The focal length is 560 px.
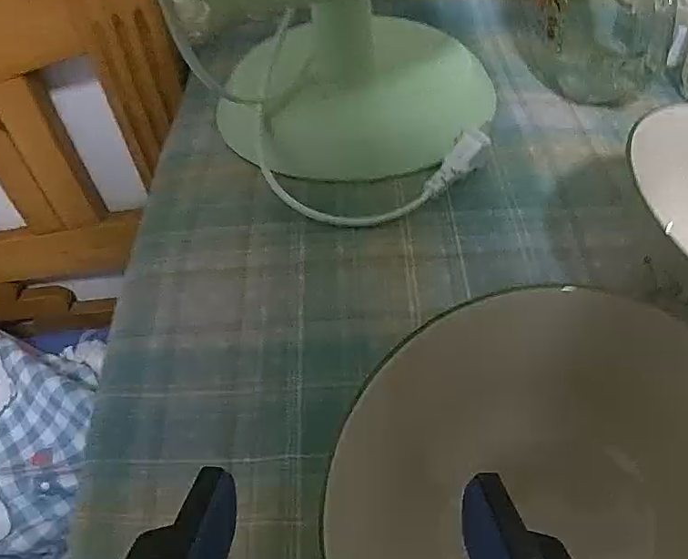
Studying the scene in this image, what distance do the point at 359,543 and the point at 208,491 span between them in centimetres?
4.0

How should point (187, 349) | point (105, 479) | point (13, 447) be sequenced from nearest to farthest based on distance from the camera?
point (105, 479) < point (187, 349) < point (13, 447)

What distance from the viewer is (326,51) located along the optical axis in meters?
0.302

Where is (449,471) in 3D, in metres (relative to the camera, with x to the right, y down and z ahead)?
(0.029, 0.052, 0.146)

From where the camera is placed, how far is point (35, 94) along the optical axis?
1.387 feet

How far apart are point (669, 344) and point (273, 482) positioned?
142 mm

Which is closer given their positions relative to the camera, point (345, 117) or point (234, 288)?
point (234, 288)

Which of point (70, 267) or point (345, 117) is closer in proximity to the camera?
point (345, 117)

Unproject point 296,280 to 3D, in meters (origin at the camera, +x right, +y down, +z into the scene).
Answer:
(-0.021, 0.001, 0.252)

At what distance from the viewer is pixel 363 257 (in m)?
0.258

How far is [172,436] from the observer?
0.680 ft

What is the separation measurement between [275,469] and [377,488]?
80 mm

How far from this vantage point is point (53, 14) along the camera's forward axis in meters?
0.358

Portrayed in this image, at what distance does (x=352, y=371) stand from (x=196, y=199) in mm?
135

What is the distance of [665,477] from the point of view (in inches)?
5.42

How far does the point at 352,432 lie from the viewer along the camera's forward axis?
0.130 metres

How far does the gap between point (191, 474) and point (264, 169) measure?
0.514ft

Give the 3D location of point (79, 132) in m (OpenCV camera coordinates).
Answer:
(-0.251, -0.145, 0.481)

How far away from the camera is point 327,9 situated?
0.925ft

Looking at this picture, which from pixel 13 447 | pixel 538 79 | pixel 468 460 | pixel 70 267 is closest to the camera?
pixel 468 460

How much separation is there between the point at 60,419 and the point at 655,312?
20.10 inches

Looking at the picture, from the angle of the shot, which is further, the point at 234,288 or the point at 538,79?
the point at 538,79

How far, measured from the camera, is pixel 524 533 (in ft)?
0.277
